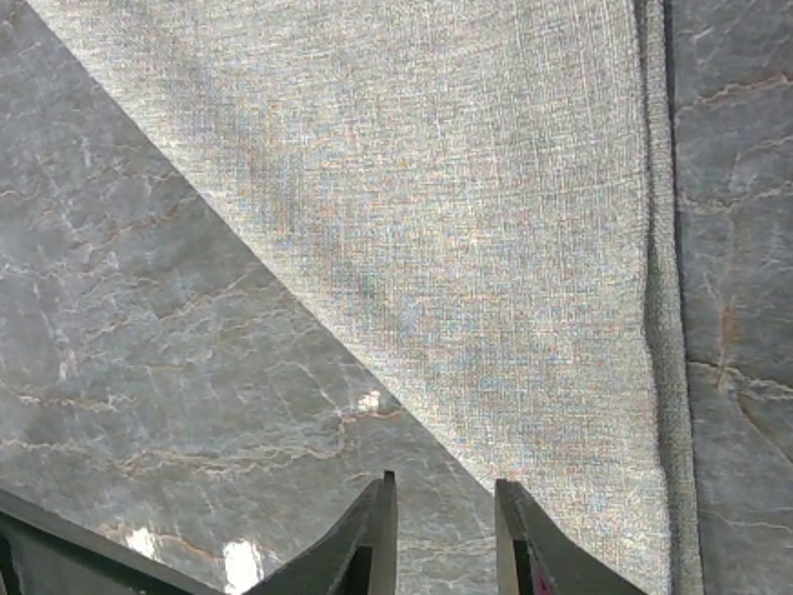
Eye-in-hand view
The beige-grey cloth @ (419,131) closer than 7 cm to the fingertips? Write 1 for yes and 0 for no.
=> 0
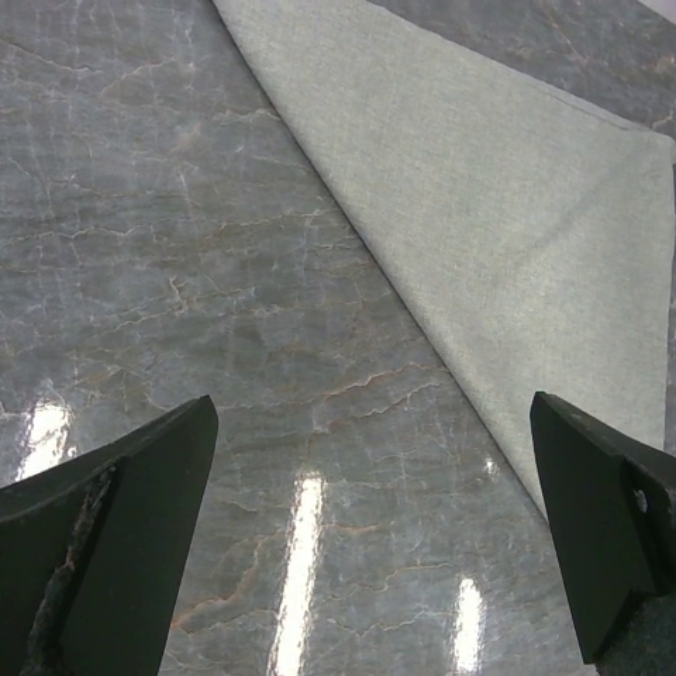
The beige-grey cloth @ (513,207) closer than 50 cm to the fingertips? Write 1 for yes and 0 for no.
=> 1
